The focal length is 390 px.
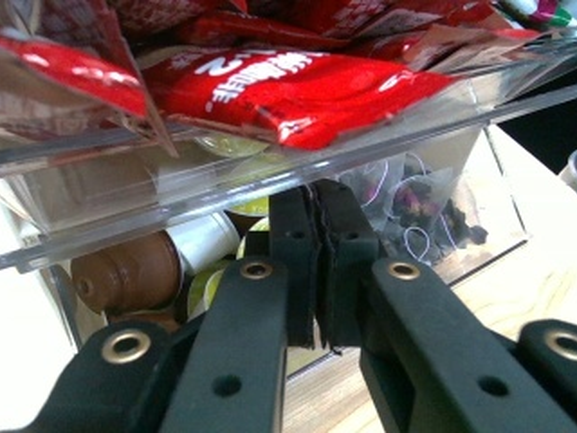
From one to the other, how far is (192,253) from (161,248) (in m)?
0.01

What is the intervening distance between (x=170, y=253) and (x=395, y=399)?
0.14 meters

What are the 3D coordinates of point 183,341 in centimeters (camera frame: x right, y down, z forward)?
(-1.8, 2.1, 6.5)

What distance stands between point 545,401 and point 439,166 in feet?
0.80

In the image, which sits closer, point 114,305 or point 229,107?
point 229,107

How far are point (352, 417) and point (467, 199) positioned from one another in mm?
162

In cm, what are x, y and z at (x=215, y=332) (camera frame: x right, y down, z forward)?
(-1.1, 1.8, 6.1)

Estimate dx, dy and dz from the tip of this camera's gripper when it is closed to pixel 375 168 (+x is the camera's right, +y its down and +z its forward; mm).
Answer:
(49, -38, 139)

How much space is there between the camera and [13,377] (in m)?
0.21

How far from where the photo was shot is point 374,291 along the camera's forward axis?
0.246 ft

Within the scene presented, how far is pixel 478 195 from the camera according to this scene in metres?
0.27

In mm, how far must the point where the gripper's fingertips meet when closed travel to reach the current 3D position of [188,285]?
104

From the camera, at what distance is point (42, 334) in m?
0.23

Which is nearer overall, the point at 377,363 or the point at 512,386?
the point at 512,386

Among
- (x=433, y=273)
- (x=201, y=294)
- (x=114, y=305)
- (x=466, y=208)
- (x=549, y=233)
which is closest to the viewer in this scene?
(x=433, y=273)

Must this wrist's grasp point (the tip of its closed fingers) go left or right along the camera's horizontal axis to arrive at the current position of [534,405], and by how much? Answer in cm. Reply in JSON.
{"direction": "right", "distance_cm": 2.2}

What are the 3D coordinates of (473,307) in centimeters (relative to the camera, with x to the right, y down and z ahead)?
(14.4, 7.1, 30.6)

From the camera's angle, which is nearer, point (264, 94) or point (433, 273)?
point (264, 94)

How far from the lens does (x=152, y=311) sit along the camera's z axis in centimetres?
17.9

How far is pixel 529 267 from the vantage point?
0.34m

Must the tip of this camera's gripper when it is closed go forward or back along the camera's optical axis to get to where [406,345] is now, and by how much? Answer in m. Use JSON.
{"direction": "back", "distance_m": 0.053}

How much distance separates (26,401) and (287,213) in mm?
207

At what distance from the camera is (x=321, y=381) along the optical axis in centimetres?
24.7

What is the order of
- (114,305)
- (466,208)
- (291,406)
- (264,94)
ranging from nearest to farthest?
(264,94) → (114,305) → (291,406) → (466,208)

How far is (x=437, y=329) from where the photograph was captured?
0.199 feet

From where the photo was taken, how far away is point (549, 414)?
0.153 ft

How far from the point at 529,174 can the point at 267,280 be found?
44.3 cm
